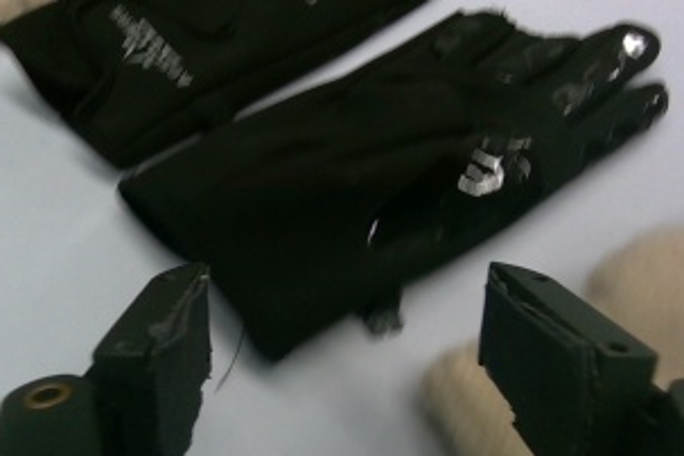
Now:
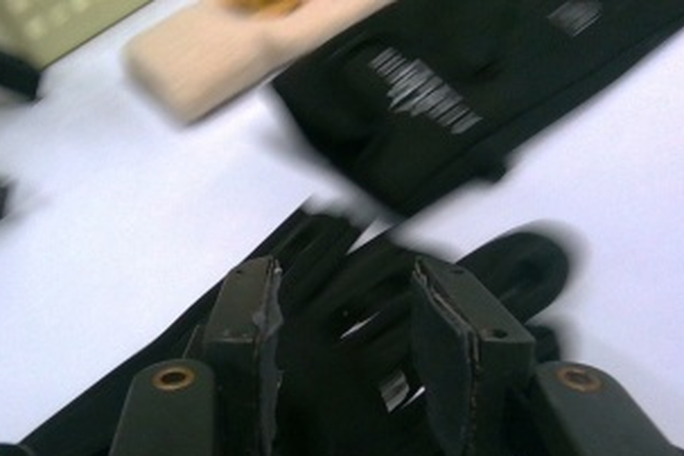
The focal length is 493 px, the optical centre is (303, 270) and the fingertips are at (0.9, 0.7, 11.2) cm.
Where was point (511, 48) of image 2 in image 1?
[247, 12]
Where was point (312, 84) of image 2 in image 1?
[47, 30]
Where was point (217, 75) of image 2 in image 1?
out of view
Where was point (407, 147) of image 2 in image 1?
[130, 99]
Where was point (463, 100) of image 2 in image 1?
[183, 58]
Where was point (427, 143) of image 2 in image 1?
[151, 95]
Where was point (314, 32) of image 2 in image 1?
out of view
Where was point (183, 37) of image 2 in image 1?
out of view
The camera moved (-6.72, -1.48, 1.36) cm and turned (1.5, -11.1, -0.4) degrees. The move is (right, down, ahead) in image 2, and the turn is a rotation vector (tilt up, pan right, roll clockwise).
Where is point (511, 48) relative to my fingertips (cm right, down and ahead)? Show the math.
Match in image 1: (247, 12)
Lens distortion: small
With the camera's turn undone = (247, 12) rotated by (-1.5, 11.1, 0.4) degrees = (345, 29)
Disparity in x = 345 - 511 = -166 px
Pixels from centre = 345 - 303 = 42 px
Depth = (focal length * move right - pixels from centre * move ahead) / disparity = (493 * (-6.72) - 42 * 1.36) / (-166) = (-3312.96 - 57.12) / (-166) = -3370.08 / (-166) = 20.3 cm
Right of the camera = (x - centre x) * depth / focal length = (511 - 303) * 20.3 / 493 = 8.6 cm
Down from the camera = (y - centre y) * depth / focal length = (48 - 270) * 20.3 / 493 = -9.1 cm
From the fingertips = (right, down, depth) - fingertips = (8.6, -9.1, 20.3) - (0.9, 0.7, 11.2) = (7.7, -9.8, 9.1) cm
Would the fingertips close on that exact spot? no
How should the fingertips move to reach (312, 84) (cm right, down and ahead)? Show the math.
Match in image 1: (47, 30)
Lens distortion: small
With the camera's turn undone = (47, 30) rotated by (-1.5, 11.1, 0.4) degrees = (162, 62)
Disparity in x = 162 - 312 = -150 px
Pixels from centre = 162 - 303 = -141 px
Depth = (focal length * move right - pixels from centre * move ahead) / disparity = (493 * (-6.72) - (-141) * 1.36) / (-150) = (-3312.96 - (-191.76)) / (-150) = -3121.2 / (-150) = 20.8 cm
Right of the camera = (x - centre x) * depth / focal length = (312 - 303) * 20.8 / 493 = 0.4 cm
Down from the camera = (y - centre y) * depth / focal length = (84 - 270) * 20.8 / 493 = -7.8 cm
From the fingertips = (right, down, depth) - fingertips = (0.4, -7.8, 20.8) - (0.9, 0.7, 11.2) = (-0.5, -8.5, 9.6) cm
Would the fingertips close on that exact spot? no
